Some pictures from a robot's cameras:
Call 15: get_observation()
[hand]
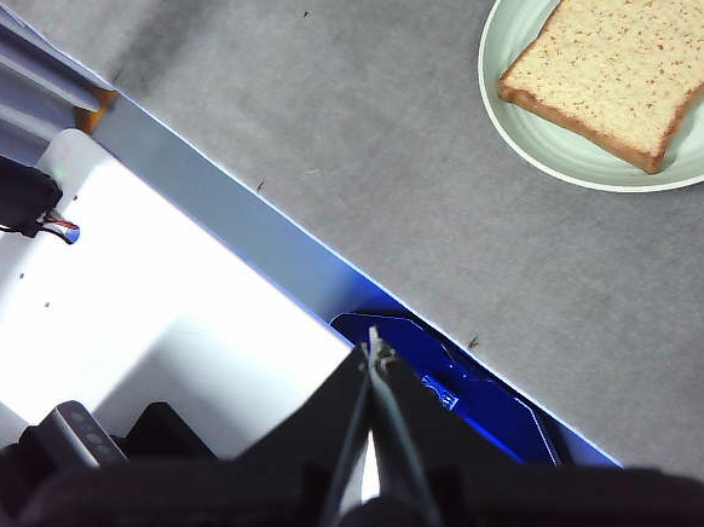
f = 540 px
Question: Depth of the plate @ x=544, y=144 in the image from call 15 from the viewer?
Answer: Its depth is about 36.2cm.

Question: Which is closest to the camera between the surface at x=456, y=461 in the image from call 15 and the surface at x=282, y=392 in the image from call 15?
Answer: The surface at x=456, y=461 in the image from call 15 is closest.

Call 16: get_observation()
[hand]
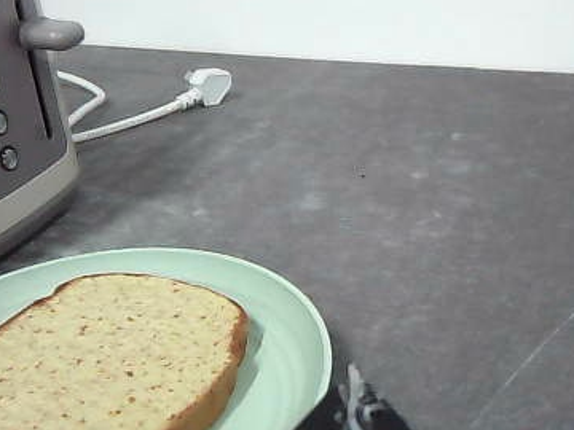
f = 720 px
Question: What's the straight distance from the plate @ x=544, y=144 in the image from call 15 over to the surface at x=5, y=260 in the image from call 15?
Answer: approx 52.1cm

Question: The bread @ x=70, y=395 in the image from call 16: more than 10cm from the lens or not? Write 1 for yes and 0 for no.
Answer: 1

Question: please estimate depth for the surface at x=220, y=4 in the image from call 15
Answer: 51.5cm from the camera.

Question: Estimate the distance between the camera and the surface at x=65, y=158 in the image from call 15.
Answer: Approximately 55.9cm.

